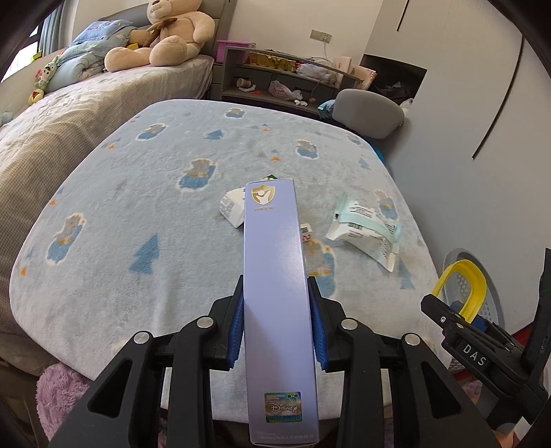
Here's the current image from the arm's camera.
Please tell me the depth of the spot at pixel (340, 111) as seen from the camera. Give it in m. 0.831 m or so.
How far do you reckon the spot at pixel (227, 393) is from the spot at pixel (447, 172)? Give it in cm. Close to 85.9 cm.
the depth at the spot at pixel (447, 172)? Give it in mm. It's 554 mm away.
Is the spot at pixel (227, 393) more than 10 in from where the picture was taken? No
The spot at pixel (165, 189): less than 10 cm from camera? No
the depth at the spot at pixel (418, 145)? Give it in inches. Roughly 28.2 in.
